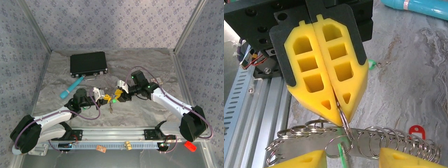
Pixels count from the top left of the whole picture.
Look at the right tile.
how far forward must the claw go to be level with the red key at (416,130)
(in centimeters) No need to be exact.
roughly 15 cm
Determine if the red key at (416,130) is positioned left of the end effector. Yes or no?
no
